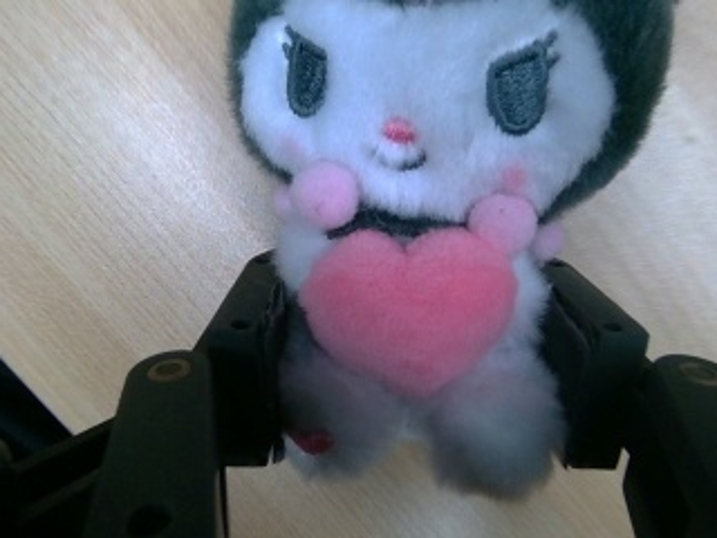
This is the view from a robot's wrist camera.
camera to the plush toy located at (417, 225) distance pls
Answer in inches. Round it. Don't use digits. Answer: three inches
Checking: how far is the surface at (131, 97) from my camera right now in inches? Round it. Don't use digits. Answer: five inches
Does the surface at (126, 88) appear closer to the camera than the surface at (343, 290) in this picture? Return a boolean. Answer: false
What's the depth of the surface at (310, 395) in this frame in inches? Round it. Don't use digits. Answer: three inches
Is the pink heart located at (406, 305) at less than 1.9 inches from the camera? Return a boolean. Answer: false
